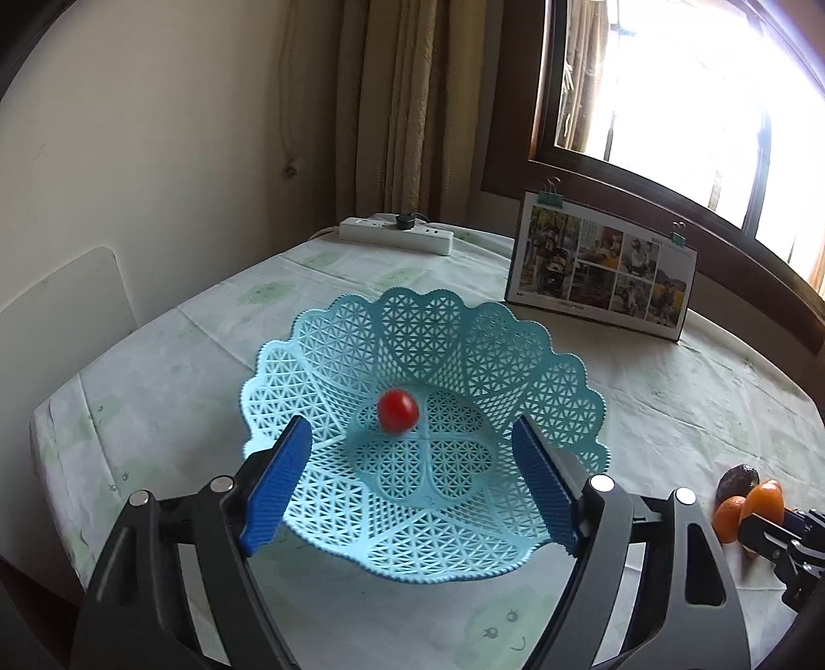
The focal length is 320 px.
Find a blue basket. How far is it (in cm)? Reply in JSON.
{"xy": [433, 503], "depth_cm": 16.9}
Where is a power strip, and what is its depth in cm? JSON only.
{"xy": [425, 238], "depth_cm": 47.7}
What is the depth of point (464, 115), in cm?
61.3
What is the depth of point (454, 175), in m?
0.709
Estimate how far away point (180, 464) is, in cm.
16.2
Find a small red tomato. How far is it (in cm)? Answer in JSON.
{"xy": [396, 405], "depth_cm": 19.5}
